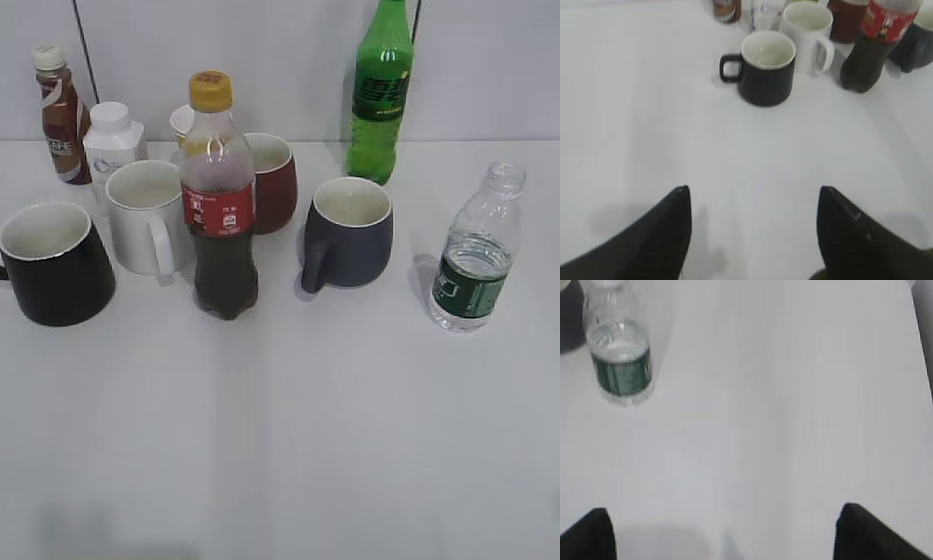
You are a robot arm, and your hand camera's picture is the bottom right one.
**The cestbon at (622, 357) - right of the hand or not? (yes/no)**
no

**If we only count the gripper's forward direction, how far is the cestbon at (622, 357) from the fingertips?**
About 32.0 centimetres along the axis.

